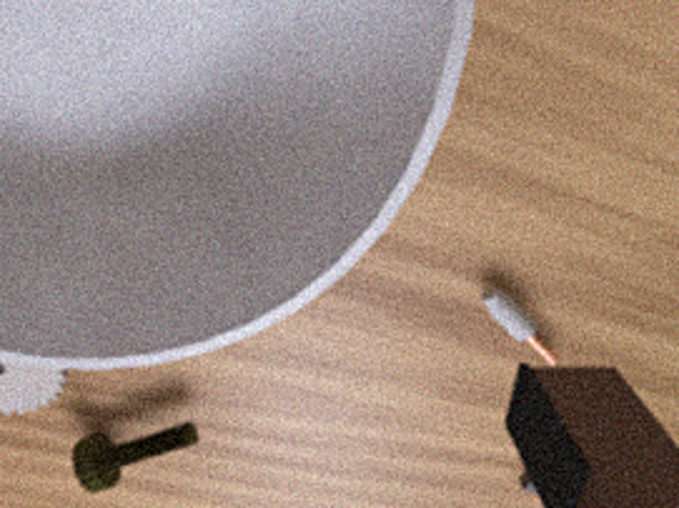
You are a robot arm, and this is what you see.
What distance separates the plug seen at column 517, row 321 from the bolt seen at column 106, row 459 in cm? Return JSON.
=> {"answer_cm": 13.7}
The bowl seen at column 53, row 76 or the plug seen at column 517, row 321: which one is nearer the camera? Return JSON.
=> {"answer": "bowl"}
Judge whether point column 590, row 321 lies more than 40 cm away from the camera. Return JSON.
=> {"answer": false}
Is it the case that the bolt seen at column 106, row 459 lies farther from the camera than point column 652, row 43? Return JSON.
=> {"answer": true}
